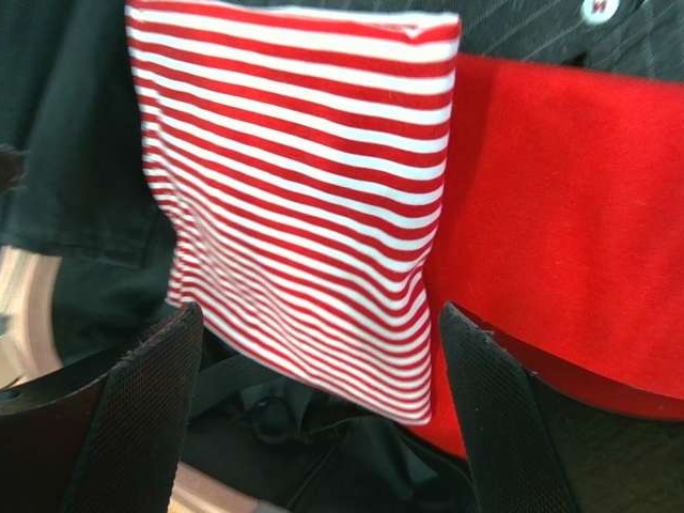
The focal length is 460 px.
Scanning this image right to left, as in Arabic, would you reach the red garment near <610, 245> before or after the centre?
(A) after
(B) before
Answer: (B) before
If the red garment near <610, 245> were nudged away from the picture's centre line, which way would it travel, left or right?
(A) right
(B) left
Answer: (A) right
